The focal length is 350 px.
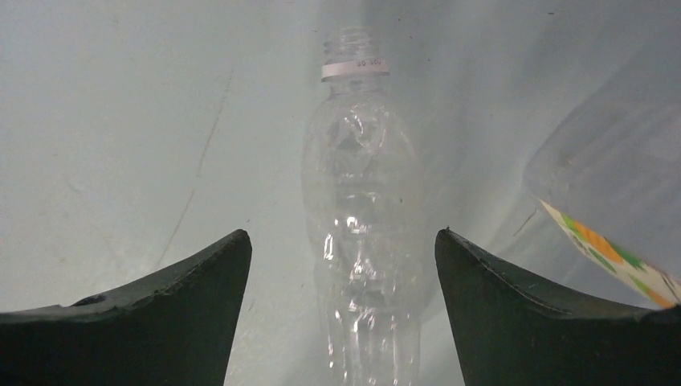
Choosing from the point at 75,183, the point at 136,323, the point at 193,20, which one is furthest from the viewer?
the point at 75,183

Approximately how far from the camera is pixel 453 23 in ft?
0.618

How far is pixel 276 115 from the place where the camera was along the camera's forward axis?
0.654 feet

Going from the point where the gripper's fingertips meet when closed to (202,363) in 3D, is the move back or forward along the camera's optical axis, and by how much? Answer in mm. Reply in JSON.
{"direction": "back", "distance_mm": 49}

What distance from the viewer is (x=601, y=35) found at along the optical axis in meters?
0.194

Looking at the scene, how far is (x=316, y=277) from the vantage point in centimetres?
23.3

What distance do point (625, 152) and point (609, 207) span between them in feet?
0.113

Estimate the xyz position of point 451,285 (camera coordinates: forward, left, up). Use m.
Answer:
(0.125, -0.039, -0.033)

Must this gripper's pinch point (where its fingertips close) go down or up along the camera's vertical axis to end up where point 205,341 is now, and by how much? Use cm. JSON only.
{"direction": "down", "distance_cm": 2.6}

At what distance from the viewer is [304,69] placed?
0.631ft

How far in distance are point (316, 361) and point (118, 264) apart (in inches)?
5.99

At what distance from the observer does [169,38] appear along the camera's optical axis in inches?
7.26

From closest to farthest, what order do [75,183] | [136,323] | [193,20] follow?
1. [136,323]
2. [193,20]
3. [75,183]

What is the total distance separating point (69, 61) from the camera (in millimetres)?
186

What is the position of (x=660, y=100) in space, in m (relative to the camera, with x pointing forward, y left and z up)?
(0.205, -0.190, 0.056)

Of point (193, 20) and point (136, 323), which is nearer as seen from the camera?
point (136, 323)

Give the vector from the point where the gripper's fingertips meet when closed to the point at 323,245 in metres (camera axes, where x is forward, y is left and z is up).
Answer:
(0.077, 0.012, -0.016)

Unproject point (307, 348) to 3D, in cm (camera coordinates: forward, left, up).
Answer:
(25.2, 2.7, -11.3)

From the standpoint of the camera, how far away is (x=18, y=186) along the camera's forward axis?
0.206 m

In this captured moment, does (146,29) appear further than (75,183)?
No

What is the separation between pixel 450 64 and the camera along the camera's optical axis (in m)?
0.195

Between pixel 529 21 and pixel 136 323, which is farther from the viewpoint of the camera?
pixel 529 21

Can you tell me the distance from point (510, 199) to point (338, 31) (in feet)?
0.483

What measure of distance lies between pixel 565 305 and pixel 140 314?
0.085m

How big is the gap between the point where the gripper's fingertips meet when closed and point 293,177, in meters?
0.074

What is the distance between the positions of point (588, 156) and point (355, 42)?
141mm

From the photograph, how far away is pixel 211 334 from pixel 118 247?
15.5 centimetres
